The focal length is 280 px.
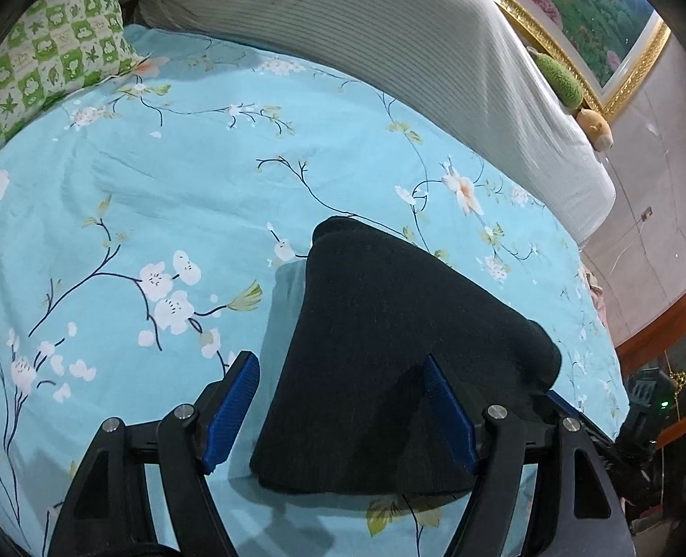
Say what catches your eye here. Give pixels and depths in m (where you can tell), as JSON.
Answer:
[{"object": "black pants", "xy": [391, 353], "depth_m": 0.128}, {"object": "grey ribbed bolster", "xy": [391, 56], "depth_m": 0.375}, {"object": "light blue floral bed sheet", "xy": [166, 213], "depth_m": 0.174}, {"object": "gold-framed painting", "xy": [586, 38]}]

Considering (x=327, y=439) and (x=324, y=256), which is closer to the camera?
(x=327, y=439)

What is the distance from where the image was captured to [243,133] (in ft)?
0.859

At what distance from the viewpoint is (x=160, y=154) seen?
19.6 cm

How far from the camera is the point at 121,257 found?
0.140m

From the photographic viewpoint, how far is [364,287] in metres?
0.144

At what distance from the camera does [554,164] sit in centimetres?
55.2

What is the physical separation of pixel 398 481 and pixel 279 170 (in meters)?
0.271

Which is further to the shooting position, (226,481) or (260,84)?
(260,84)

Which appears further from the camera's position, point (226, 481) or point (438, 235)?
point (438, 235)

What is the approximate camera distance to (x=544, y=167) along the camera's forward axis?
55.7 cm

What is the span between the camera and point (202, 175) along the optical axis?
0.209m

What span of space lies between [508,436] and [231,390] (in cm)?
8.7

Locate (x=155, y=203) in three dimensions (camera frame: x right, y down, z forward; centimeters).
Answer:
(-14.4, -5.8, 17.3)

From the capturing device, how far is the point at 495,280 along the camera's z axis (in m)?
0.353

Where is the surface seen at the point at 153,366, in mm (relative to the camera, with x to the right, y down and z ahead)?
(-103, 47, 120)

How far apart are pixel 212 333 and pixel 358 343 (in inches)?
3.40

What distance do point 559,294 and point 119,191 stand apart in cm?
69.9
